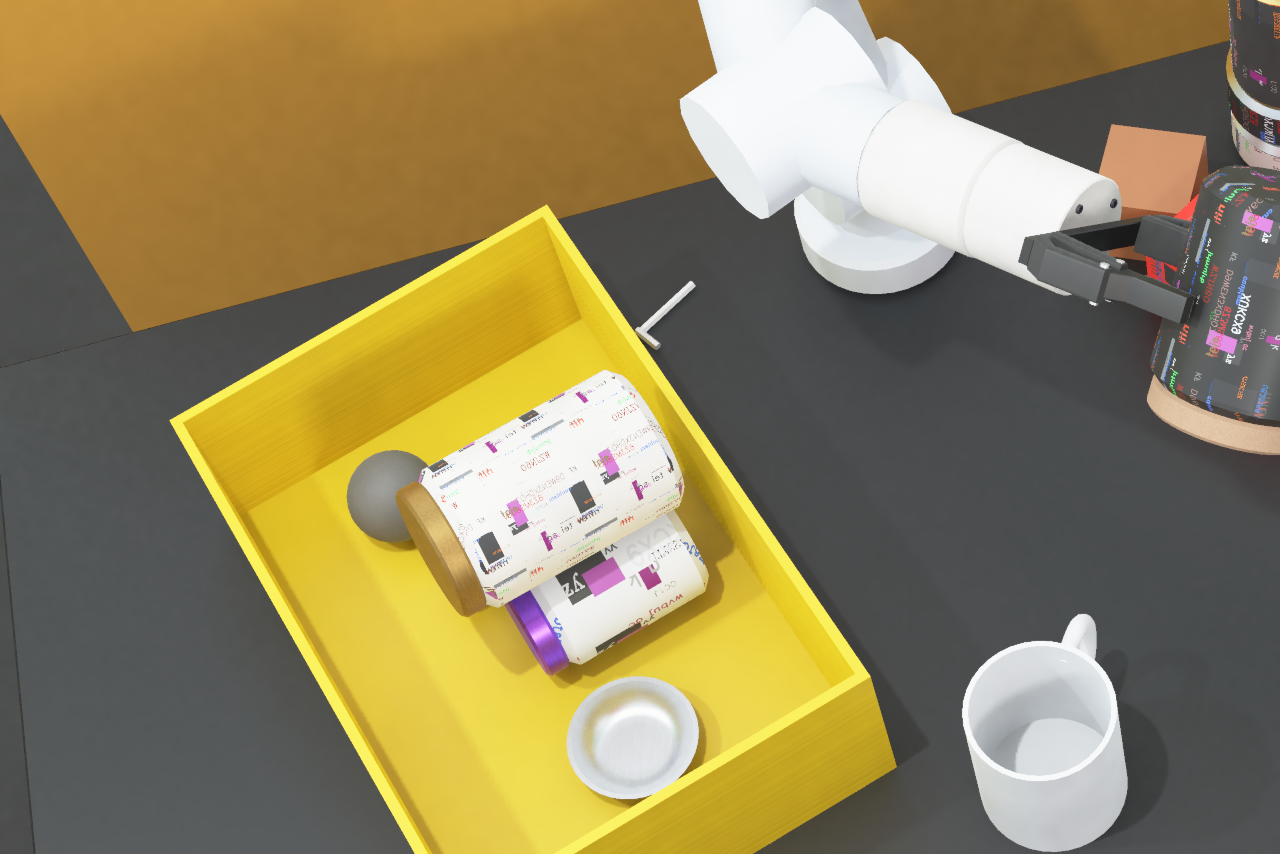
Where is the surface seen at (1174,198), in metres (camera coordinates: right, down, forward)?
(0.321, -0.137, 1.947)

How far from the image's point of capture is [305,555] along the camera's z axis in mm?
2000

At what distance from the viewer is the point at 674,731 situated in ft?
6.194

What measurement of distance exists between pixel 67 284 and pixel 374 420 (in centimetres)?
126.2

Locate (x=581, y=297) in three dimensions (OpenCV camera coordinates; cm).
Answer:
(-3.6, -8.0, 199.1)

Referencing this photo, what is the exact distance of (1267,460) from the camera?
6.274 feet

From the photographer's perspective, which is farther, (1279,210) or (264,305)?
(264,305)

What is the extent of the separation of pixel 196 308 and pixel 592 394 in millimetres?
869

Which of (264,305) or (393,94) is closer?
(264,305)

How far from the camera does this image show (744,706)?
189.2 cm

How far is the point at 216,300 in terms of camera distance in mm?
2628

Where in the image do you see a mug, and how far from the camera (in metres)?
(1047, 733), 1.847 metres

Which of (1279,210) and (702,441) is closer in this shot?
(1279,210)

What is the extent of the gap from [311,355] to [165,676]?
0.220 metres

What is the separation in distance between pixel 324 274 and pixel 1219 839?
106.7 cm

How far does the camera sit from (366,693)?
1.944m

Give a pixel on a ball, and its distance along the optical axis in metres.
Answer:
(379,493), 1.949 metres

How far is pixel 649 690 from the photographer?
6.217 feet

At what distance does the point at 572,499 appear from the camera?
1.810 m
